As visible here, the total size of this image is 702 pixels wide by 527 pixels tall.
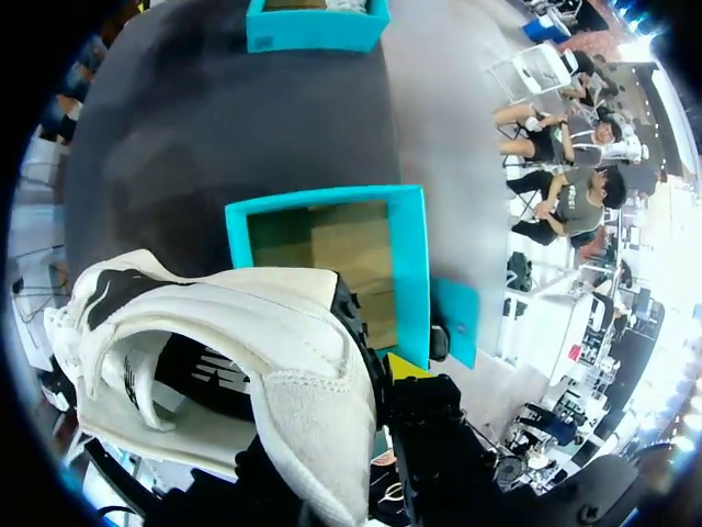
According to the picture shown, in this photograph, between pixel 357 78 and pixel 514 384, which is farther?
pixel 514 384

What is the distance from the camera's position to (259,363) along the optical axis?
6.3 cm

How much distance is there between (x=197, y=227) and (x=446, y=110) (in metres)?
0.67

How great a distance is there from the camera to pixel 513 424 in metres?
2.94

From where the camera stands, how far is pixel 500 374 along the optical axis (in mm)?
2186

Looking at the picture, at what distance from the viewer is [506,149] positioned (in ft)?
3.92

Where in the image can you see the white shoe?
(218, 363)

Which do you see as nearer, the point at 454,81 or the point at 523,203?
the point at 454,81

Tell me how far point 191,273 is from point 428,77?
0.76 metres

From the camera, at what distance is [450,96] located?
0.49 metres

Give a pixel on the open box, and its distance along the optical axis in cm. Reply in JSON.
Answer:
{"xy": [407, 275], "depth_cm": 45.4}

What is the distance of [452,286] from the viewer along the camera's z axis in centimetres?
103.4

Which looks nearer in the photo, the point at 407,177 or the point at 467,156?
the point at 407,177

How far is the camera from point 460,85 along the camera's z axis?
1.628ft

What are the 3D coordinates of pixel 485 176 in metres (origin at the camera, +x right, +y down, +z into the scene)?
(0.351, -0.278, 0.581)

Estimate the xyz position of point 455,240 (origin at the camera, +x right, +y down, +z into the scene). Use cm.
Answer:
(37.1, -12.1, 91.1)

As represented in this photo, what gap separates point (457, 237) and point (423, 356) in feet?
1.98

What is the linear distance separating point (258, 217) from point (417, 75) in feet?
1.80

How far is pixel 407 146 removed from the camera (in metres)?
0.48
